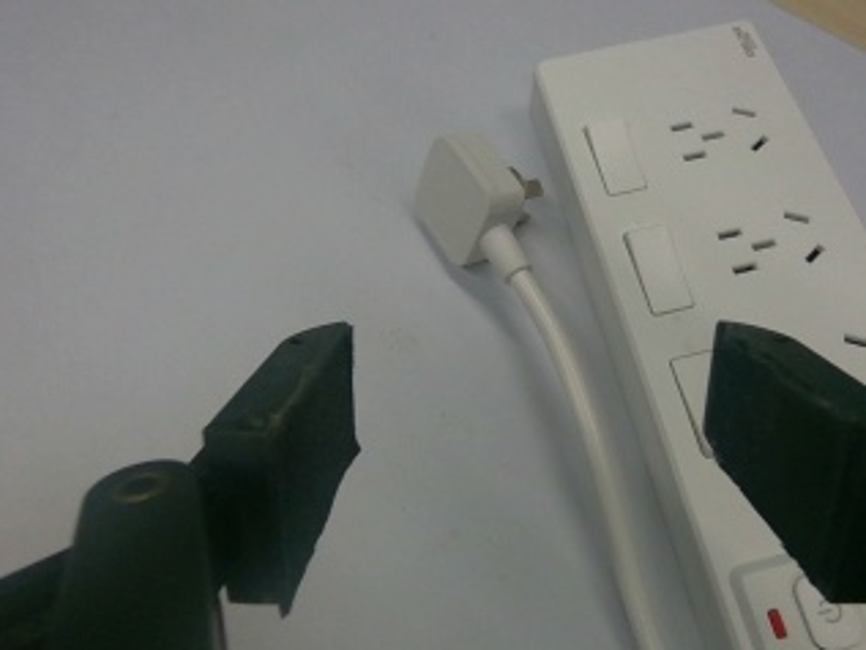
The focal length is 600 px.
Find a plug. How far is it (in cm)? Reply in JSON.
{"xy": [476, 192], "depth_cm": 19.1}
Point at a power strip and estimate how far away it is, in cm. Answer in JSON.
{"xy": [722, 236], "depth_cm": 19.3}
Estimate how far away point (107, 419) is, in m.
0.205
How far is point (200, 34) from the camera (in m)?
0.269
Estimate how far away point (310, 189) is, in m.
0.236
